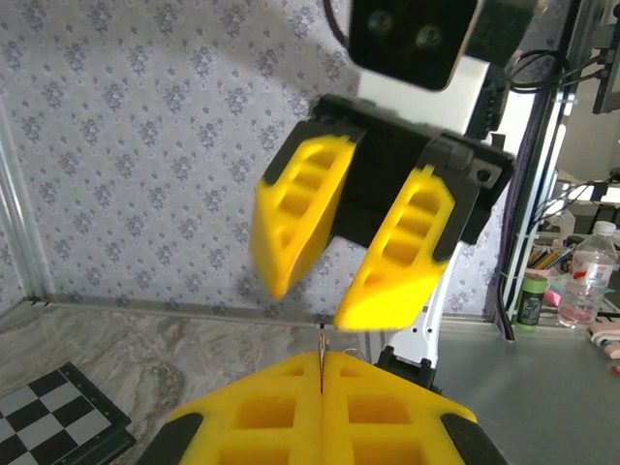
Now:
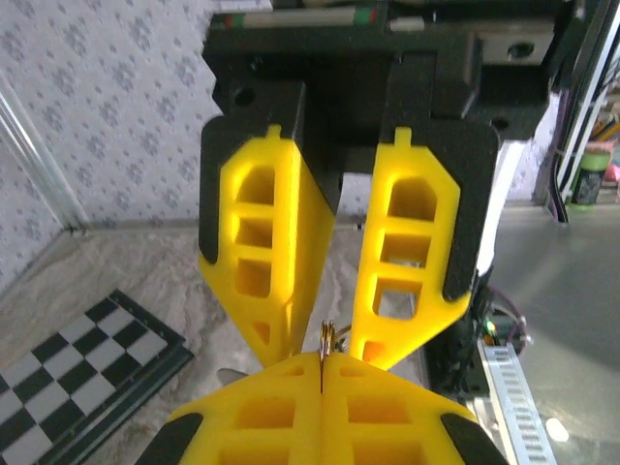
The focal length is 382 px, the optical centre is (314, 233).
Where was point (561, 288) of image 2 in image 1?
[506, 401]
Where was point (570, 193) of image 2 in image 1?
[515, 312]
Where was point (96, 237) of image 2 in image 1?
[58, 309]
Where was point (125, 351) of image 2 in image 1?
[63, 429]
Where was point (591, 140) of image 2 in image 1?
[529, 267]
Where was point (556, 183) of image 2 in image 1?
[502, 303]
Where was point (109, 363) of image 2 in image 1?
[43, 442]
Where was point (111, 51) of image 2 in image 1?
[119, 144]
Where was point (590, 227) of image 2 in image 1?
[534, 345]
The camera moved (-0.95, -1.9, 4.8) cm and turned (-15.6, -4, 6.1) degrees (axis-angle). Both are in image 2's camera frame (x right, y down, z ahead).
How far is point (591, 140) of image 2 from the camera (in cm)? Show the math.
Same point in image 1: (529, 267)
Lens distortion: small
Corrected for the turn = (529, 267) rotated by (15.6, 4, -6.1) degrees = (568, 135)
Shift in x = 568 - 591 = -23 px
Pixels from centre = 568 - 314 = 254 px
Depth = (focal length · move right - pixels from centre · move ahead) / shift = (382 · (-0.95) - 254 · 4.8) / (-23) = (-362.9 - 1219.2) / (-23) = -1582.1 / (-23) = 68.8 cm
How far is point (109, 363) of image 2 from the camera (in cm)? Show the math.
Same point in image 1: (43, 442)
Lens distortion: small
Corrected for the turn = (43, 442) rotated by (15.6, 4, -6.1) degrees = (122, 338)
Shift in y = 338 - 363 = -25 px
Pixels from centre = 338 - 233 = 105 px
Depth = (focal length · move down - pixels from centre · move ahead) / shift = (382 · (-1.9) - 105 · 4.8) / (-25) = (-725.8 - 504) / (-25) = -1229.8 / (-25) = 49.2 cm
